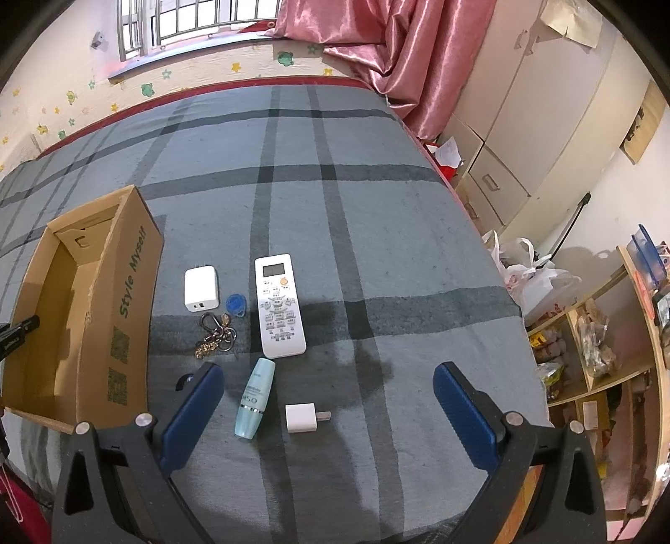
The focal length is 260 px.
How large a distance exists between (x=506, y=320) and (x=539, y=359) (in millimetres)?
841

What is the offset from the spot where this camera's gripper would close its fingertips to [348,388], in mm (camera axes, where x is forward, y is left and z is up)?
(133, -18, -69)

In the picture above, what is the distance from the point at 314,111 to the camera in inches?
23.20

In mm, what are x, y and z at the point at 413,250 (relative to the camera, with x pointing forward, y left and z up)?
(367, -123, 60)

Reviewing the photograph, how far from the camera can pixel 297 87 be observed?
665mm

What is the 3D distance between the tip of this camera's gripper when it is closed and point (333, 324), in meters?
0.171

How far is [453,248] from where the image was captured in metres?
0.374

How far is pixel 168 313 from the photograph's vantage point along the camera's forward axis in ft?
0.935

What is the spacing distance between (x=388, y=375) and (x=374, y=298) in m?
0.099

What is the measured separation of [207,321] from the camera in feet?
0.946

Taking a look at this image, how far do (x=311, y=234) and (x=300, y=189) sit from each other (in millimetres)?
107

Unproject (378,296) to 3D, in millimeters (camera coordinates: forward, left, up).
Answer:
(325, -61, -7)

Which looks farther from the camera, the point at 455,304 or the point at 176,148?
the point at 176,148

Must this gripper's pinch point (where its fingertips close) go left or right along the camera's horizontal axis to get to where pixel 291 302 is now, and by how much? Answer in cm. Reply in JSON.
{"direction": "left", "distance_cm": 4.6}

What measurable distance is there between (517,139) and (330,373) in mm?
1108

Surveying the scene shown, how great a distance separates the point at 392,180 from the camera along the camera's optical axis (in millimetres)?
452

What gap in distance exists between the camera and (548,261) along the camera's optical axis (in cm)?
83.2

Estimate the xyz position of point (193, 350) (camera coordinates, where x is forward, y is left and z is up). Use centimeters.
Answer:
(26.7, 16.1, -7.1)

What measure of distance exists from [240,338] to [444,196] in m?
0.431

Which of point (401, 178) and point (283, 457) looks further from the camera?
point (401, 178)

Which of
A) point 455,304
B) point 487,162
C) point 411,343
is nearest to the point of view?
point 411,343

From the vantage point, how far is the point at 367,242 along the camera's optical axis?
1.211 ft

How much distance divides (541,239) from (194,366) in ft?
4.819

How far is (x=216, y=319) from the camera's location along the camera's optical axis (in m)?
0.288

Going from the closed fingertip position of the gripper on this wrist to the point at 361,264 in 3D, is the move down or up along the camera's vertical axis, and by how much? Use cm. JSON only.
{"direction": "up", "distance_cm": 7.2}

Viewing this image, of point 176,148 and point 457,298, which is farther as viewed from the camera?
point 176,148

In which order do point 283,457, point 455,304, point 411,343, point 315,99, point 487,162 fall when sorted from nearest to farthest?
point 283,457
point 411,343
point 455,304
point 315,99
point 487,162
